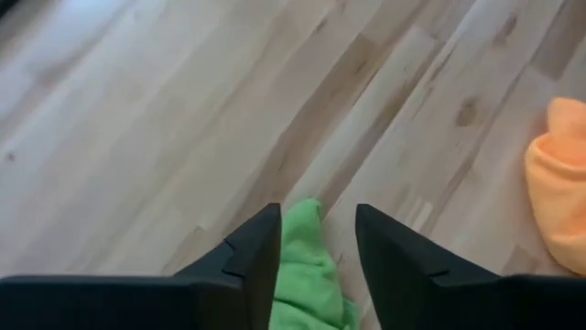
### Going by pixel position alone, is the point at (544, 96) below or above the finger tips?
Above

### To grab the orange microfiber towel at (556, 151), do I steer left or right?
Right

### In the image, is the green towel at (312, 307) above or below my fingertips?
Below

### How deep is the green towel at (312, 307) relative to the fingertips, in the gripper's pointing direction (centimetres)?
10.3 cm

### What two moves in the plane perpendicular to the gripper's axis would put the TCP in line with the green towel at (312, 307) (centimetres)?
0.5 cm right and 14.6 cm down

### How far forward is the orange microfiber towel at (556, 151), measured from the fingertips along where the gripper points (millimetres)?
189 mm

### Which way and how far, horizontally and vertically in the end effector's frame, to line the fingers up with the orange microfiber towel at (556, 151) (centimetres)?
25.3 cm right and 3.1 cm down

